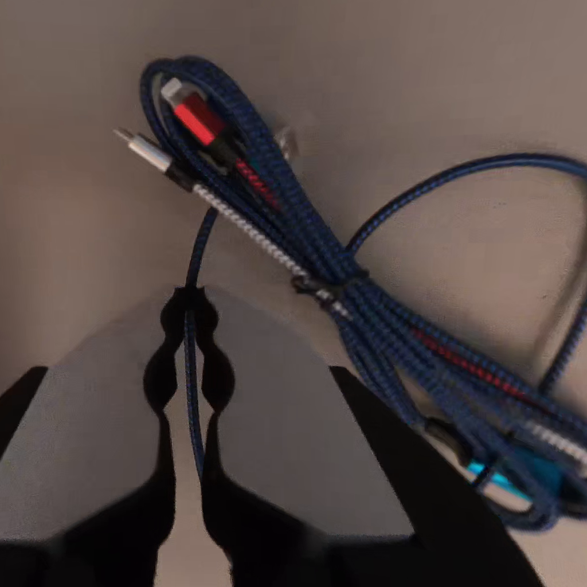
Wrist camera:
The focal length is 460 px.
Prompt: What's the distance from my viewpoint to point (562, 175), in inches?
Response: 6.2 in.

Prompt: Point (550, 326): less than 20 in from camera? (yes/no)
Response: Yes

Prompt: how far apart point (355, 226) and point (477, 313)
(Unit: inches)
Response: Roughly 1.9 in.

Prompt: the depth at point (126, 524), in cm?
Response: The camera is 6.3 cm from point (126, 524).

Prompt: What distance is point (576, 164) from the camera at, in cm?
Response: I'd estimate 15.2 cm.

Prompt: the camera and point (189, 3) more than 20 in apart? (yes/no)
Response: No

